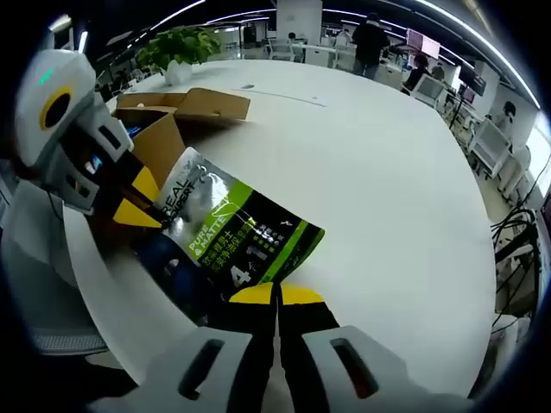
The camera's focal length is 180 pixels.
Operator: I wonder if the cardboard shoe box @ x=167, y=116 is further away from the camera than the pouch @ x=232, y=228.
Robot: Yes.
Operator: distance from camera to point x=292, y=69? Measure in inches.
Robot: 25.3
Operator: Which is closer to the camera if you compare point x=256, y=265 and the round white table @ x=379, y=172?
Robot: point x=256, y=265
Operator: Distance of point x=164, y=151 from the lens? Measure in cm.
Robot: 18.6
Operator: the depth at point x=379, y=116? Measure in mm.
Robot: 359
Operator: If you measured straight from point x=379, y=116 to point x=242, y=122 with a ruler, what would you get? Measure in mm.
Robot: 331
